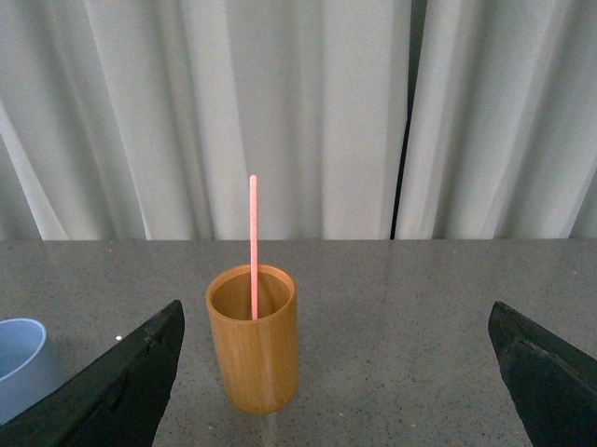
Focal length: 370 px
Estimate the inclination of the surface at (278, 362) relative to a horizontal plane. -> about 88°
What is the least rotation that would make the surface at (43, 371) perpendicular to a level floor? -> about 5°
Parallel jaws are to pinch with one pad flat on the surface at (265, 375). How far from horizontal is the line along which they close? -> about 1°
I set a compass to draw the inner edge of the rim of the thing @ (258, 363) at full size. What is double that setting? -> about 2.9 inches
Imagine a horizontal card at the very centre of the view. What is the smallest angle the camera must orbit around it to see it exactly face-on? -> about 61°
